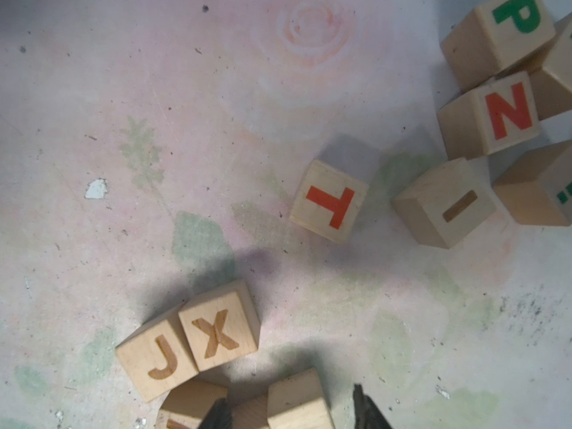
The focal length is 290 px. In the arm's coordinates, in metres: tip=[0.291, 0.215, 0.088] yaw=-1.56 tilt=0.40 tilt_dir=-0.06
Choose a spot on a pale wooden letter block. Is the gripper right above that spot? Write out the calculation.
Pale wooden letter block: pixel (188, 403)
Where the gripper would land: (288, 324)
Offset right in the image ~ -0.052 m
Offset up in the image ~ -0.031 m
Image right, in the arm's axes = (cos(yaw), sin(yaw)) = (cos(-1.56), sin(-1.56)) = (0.011, -1.000)
Image up, in the arm's axes = (-sin(yaw), cos(yaw)) = (1.000, 0.011)
Move = offset right * image right + offset up * image up = -0.052 * (0.011, -1.000) + (-0.031) * (1.000, 0.011) = (-0.032, 0.052) m
Target = tip + move = (0.291, 0.215) + (-0.032, 0.052) = (0.259, 0.267) m
Distance to move = sqrt((-0.032)**2 + 0.052**2) = 0.061 m
Lined up (within 0.02 m)? 0.061 >= 0.02, so no
